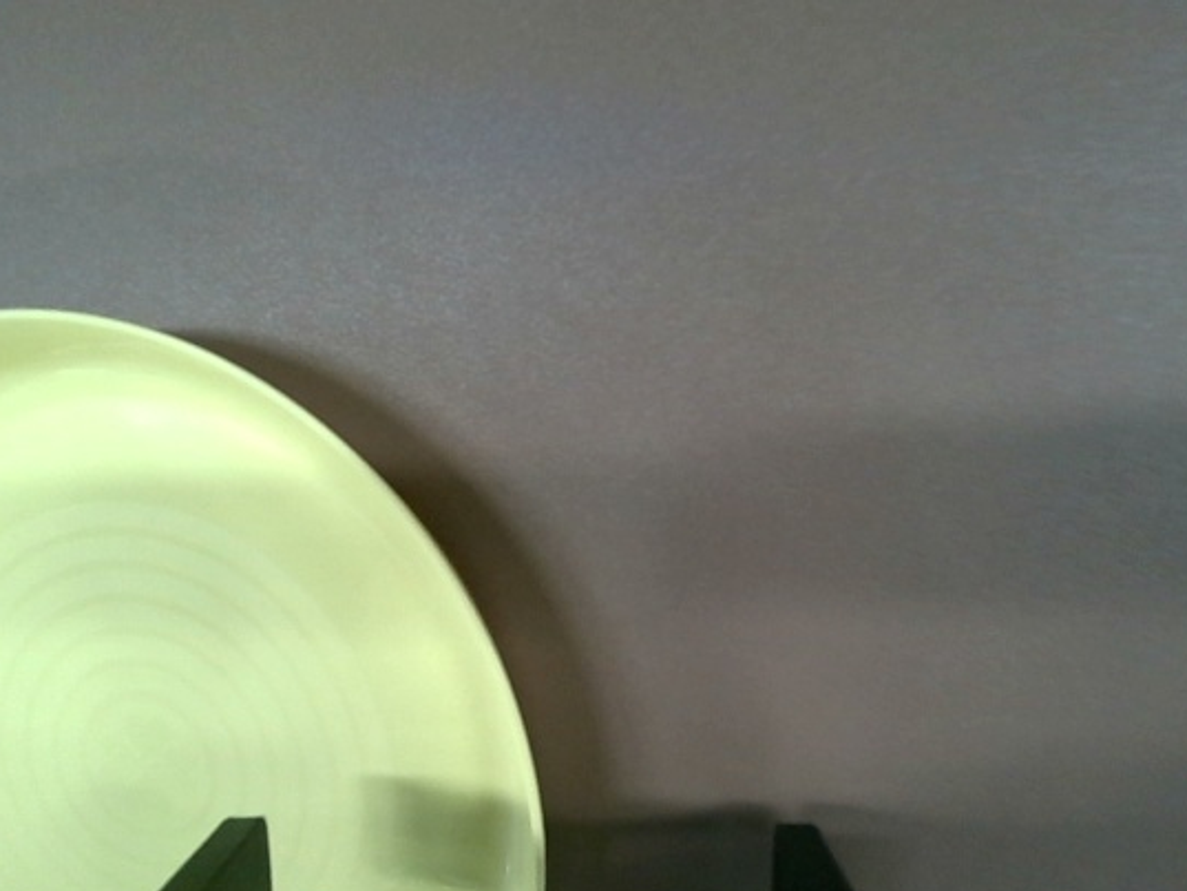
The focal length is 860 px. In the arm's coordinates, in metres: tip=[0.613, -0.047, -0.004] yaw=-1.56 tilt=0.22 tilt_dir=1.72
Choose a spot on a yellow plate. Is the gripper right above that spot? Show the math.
Yellow plate: at (162, 613)
Going straight down, the gripper lands at: (530, 845)
Error right in the picture ≈ -0.072 m
Error up in the picture ≈ 0.045 m
Picture right, in the arm's axes = (cos(yaw), sin(yaw)) = (cos(-1.56), sin(-1.56)) = (0.011, -1.000)
Picture up, in the arm's axes = (-sin(yaw), cos(yaw)) = (1.000, 0.011)
Move = error right * picture right + error up * picture up = -0.072 * (0.011, -1.000) + 0.045 * (1.000, 0.011) = (0.044, 0.072) m
Goal = tip + move = (0.613, -0.047) + (0.044, 0.072) = (0.657, 0.025) m
Distance to move = sqrt(0.044^2 + 0.072^2) = 0.084 m
Lined up (within 0.02 m)? 0.084 >= 0.02, so no
